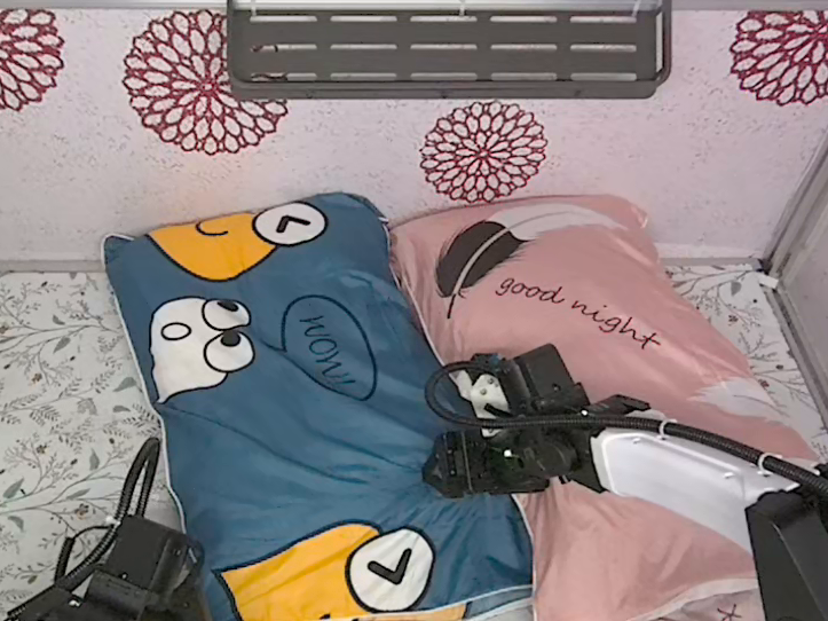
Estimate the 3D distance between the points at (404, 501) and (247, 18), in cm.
56.2
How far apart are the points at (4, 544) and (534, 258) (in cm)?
71.1
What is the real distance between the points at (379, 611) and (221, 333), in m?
0.383
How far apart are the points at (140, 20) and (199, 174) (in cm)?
22.9
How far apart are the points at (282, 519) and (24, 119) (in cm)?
60.9
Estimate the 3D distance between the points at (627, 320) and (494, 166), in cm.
31.8
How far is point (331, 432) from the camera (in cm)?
96.9
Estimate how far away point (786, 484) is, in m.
0.537
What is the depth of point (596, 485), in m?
0.705
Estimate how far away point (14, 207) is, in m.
1.204
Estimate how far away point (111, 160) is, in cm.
114.3
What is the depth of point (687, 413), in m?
0.903
